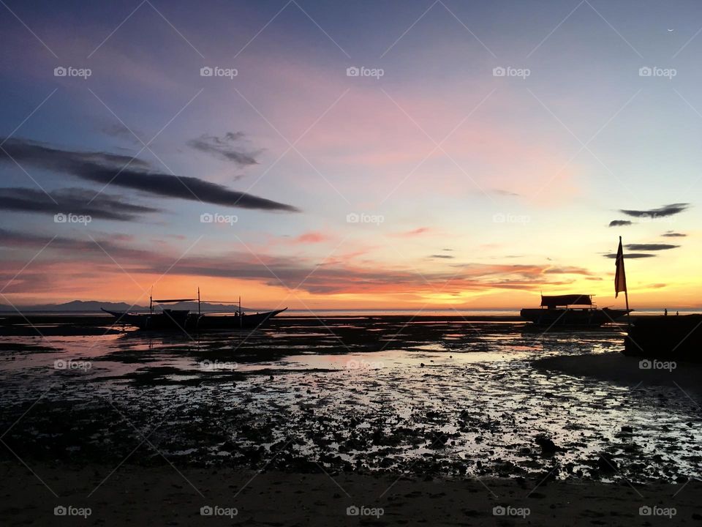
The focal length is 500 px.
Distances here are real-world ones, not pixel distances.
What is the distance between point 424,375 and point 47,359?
23535mm

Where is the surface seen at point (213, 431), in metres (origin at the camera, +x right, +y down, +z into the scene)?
(-3.61, 4.40, 13.14)

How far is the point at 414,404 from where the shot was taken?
1672 cm

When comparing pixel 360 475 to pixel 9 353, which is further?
pixel 9 353

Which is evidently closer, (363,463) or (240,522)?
(240,522)

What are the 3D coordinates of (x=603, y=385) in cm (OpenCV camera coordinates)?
(1034, 498, 2052)

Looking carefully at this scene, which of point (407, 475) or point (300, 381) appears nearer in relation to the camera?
point (407, 475)

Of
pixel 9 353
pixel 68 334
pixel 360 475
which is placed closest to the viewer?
pixel 360 475

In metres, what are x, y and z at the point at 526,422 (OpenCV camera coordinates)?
(4.85, 4.38, 13.81)

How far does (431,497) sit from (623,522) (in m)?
2.84

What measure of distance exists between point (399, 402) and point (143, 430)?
8157 mm

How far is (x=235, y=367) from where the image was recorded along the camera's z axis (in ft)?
90.2

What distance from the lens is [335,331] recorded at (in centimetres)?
6881

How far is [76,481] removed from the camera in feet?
30.3

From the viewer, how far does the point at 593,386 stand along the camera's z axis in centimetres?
2036

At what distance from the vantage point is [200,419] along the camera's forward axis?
14.5 metres

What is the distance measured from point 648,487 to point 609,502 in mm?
1221

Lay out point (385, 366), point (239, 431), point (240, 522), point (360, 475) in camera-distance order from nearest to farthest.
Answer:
1. point (240, 522)
2. point (360, 475)
3. point (239, 431)
4. point (385, 366)

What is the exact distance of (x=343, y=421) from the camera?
555 inches

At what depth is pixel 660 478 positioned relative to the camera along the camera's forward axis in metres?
9.14

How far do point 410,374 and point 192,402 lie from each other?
11108 millimetres

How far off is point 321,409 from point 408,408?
9.09ft

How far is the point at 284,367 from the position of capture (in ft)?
90.3
